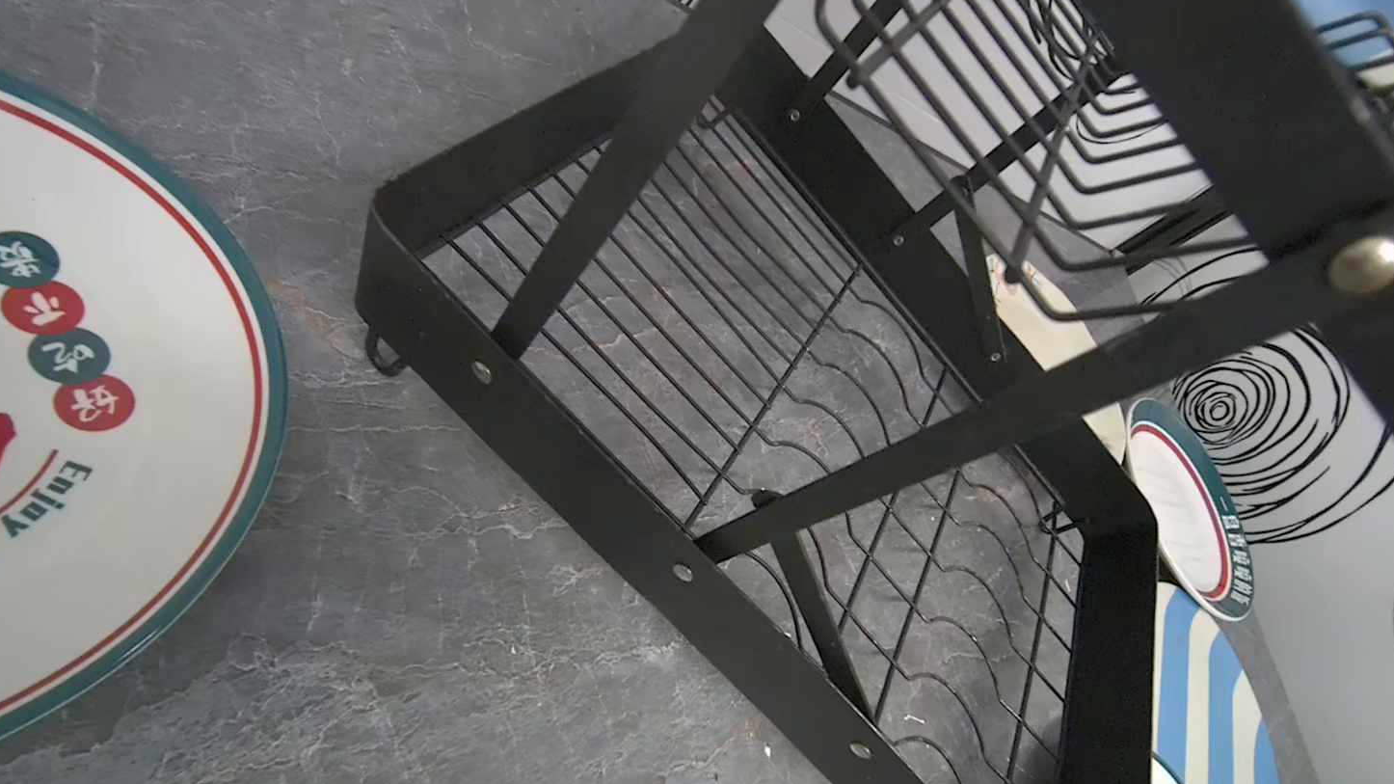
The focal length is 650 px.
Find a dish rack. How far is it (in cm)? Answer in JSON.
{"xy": [666, 283], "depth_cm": 35.0}
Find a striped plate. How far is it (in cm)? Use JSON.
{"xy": [1212, 742], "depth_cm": 50.4}
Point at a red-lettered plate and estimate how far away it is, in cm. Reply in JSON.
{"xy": [36, 352], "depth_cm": 19.8}
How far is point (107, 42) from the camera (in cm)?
24.4
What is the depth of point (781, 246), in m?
0.407
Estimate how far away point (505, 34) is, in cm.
35.7
